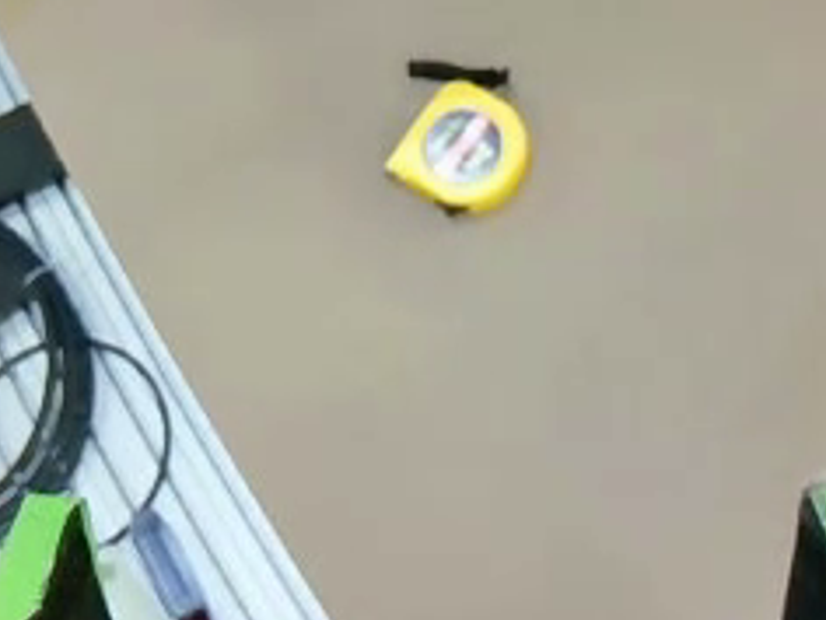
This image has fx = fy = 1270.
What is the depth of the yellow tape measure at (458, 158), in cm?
64.0
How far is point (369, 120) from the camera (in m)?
0.653
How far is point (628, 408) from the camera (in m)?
0.584
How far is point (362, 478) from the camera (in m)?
0.590
